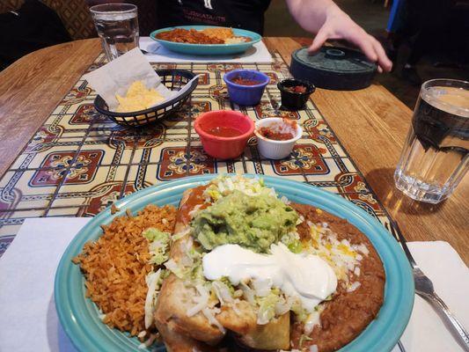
* **range to the black chip basket located at (157,110):** 69.8 cm
* **nearer item, the white paper liner located at (127,77) vs the background plate of food located at (206,40):** the white paper liner
* **the black chip basket located at (157,110) ↔ the white paper liner located at (127,77) distance:** 12.1 cm
